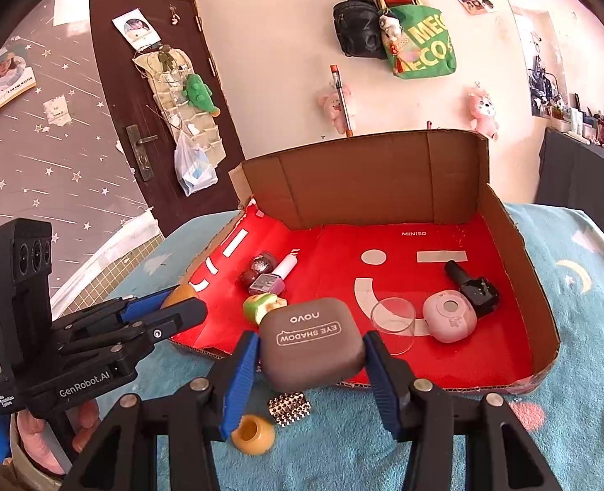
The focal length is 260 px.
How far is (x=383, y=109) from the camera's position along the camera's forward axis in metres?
1.136

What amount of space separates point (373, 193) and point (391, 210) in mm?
37

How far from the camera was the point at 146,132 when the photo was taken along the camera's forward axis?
873 mm

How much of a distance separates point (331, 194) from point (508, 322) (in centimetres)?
28.7

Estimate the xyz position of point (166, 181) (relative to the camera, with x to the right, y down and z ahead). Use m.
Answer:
(-0.607, -0.304, 1.009)

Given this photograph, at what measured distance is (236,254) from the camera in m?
0.359

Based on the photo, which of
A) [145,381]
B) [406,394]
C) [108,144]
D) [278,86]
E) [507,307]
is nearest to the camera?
[406,394]

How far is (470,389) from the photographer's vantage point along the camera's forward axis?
113 mm

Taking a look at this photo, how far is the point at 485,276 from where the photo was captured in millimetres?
224

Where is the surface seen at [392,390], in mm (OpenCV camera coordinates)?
(29, 46, 67)

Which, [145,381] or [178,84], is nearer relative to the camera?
[145,381]

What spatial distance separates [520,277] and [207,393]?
0.235 metres

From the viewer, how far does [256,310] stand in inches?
9.50

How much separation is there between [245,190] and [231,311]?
0.201 metres

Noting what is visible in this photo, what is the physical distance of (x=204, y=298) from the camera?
29.8 cm

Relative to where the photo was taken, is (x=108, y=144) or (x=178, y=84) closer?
(x=108, y=144)

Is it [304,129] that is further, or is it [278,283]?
[304,129]

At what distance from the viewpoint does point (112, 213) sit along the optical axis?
0.713 metres

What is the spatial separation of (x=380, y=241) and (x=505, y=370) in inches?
9.26

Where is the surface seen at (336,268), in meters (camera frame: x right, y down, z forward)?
(0.042, 0.029, 0.311)

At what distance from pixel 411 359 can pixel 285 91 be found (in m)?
1.434

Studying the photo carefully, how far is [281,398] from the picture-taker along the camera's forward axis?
16.9 cm

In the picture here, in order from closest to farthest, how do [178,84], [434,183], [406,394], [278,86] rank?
[406,394] < [434,183] < [178,84] < [278,86]
